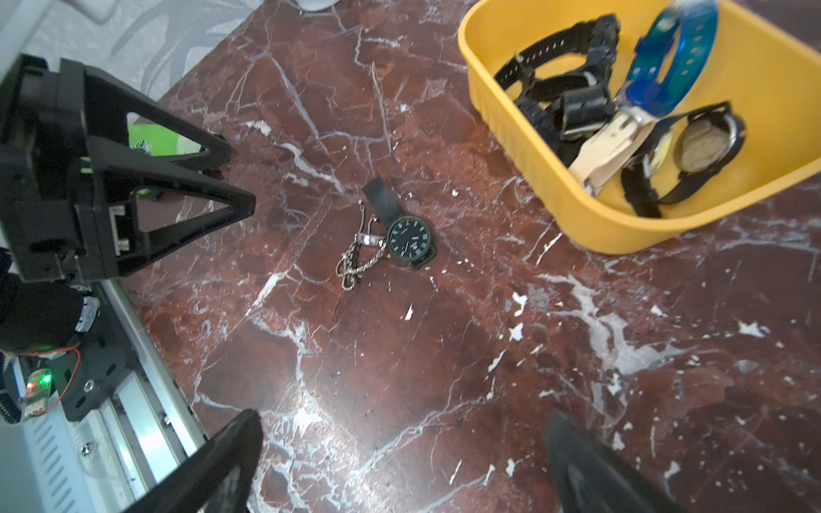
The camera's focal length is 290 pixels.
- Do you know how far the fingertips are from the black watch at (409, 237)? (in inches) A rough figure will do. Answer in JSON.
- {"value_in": 7}
